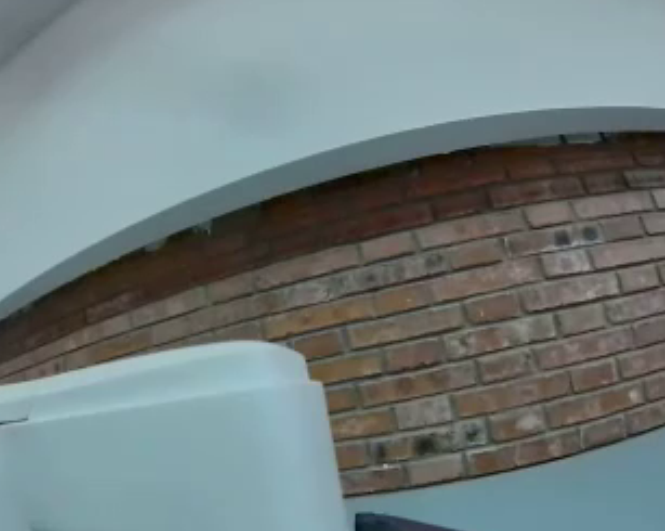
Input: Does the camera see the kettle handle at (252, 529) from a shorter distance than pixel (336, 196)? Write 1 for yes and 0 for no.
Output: 1
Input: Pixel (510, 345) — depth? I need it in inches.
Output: 21.5 inches
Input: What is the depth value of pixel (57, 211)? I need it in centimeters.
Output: 75.6 centimeters
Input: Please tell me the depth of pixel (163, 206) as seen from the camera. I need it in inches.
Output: 25.9 inches
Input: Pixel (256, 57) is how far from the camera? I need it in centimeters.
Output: 74.2 centimeters
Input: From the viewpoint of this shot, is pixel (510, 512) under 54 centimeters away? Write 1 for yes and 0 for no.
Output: 1
